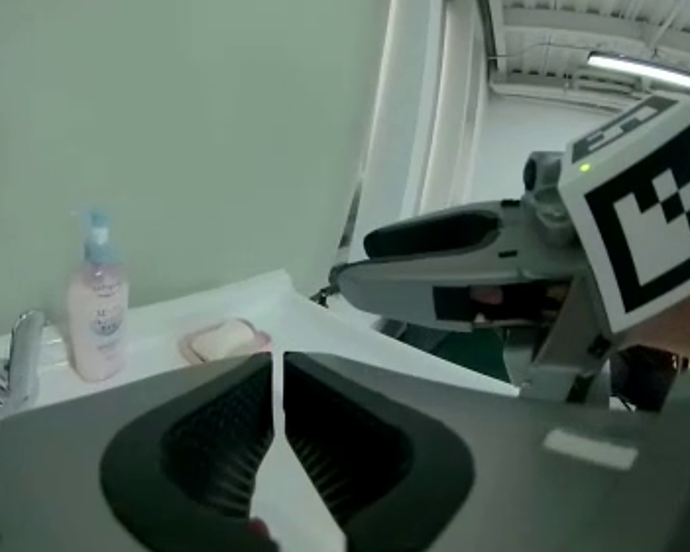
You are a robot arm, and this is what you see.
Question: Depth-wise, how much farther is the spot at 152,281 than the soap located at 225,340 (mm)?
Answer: It's 130 mm deeper.

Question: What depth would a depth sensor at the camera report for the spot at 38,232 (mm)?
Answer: Maybe 299 mm.

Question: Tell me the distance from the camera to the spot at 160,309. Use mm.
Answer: I'd say 356 mm.

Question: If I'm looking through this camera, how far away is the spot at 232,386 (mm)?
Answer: Depth: 85 mm.

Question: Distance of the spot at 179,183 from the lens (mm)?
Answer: Depth: 505 mm.

